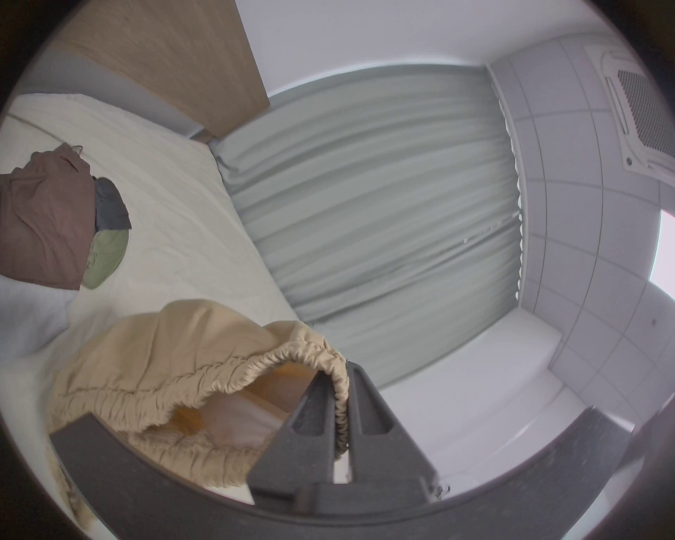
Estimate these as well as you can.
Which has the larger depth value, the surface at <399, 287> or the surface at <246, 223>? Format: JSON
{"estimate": "surface at <399, 287>"}
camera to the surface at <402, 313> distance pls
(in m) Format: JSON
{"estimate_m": 1.53}
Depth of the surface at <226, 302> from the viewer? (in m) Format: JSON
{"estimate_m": 0.63}
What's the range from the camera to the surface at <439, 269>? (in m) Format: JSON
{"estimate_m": 1.42}
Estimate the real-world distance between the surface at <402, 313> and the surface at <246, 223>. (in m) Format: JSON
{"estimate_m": 1.43}
